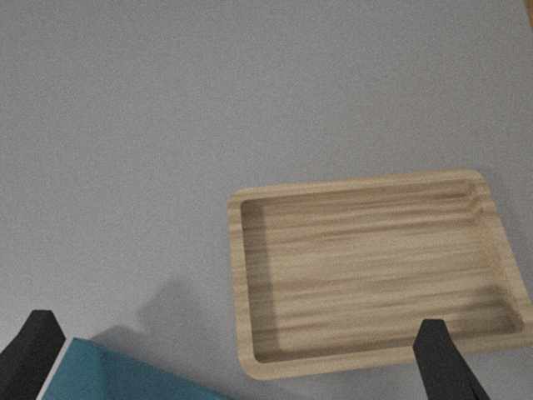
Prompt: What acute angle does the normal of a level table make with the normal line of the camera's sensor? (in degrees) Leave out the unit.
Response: 23

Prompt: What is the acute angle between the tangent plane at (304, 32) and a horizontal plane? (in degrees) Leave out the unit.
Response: 0

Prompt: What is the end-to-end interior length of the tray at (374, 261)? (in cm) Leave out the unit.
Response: 8

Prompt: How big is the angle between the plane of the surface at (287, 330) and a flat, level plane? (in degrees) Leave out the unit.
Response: 0

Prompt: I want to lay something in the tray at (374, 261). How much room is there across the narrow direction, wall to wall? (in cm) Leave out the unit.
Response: 5

